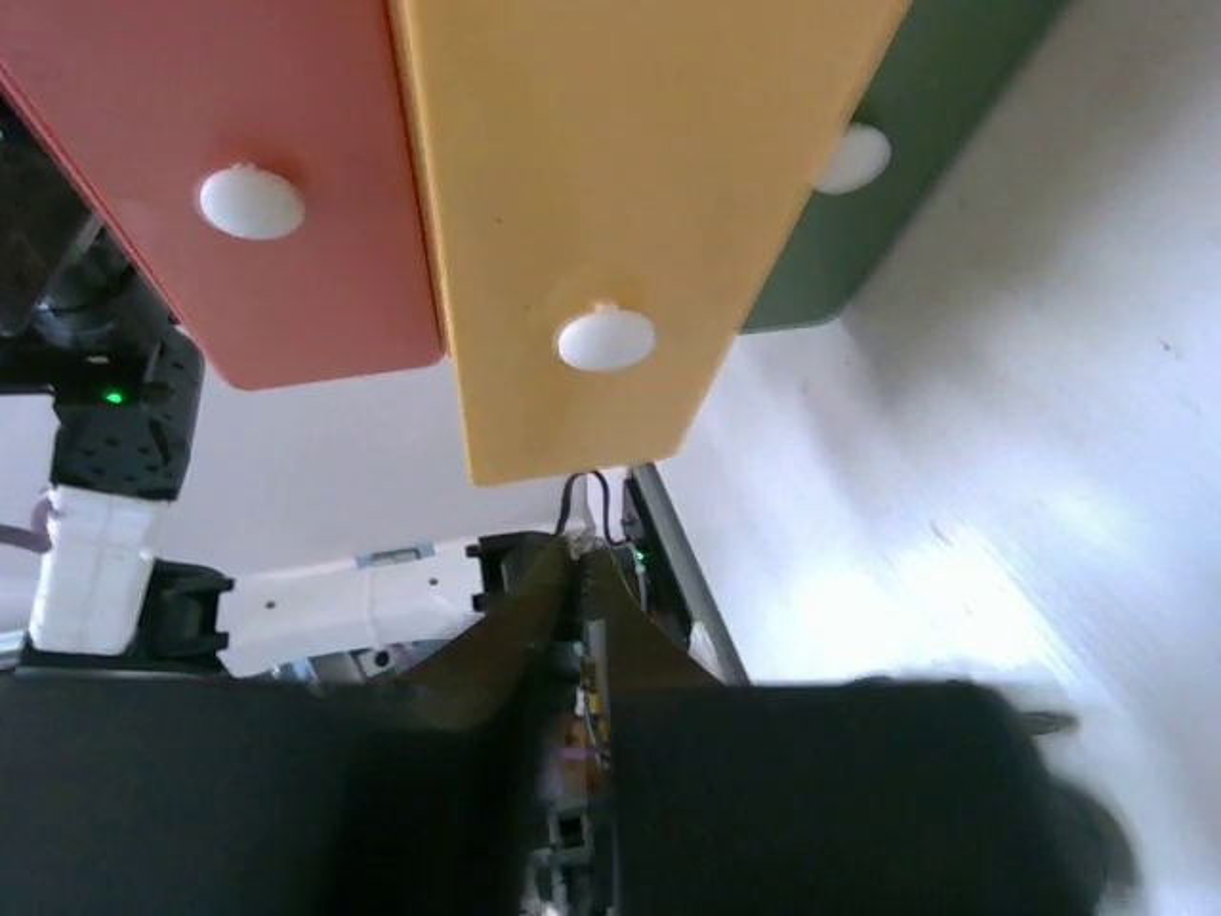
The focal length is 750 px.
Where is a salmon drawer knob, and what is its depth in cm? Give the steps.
Position in the image: (250, 201)
Edge pixels: (251, 165), (251, 239)
Size in the image = 239 - 165 = 74 px
Actual size: about 1.7 cm
Depth = focal length * actual size / size in the image = 750 * 1.7 / 74 = 17.2 cm
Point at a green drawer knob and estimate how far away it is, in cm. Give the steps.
Position in the image: (853, 155)
Edge pixels: (836, 195), (877, 128)
Size in the image = sqrt((877 - 836)^2 + (195 - 128)^2) = 79 px
Actual size: about 2.0 cm
Depth = focal length * actual size / size in the image = 750 * 2.0 / 79 = 19.0 cm
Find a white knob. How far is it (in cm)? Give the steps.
Position in the image: (605, 338)
Edge pixels: (558, 337), (655, 337)
Size in the image = 655 - 558 = 97 px
Actual size: about 2.2 cm
Depth = focal length * actual size / size in the image = 750 * 2.2 / 97 = 17.0 cm
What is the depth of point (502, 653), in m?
0.088
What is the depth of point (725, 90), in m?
0.115
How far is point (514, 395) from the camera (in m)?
0.191
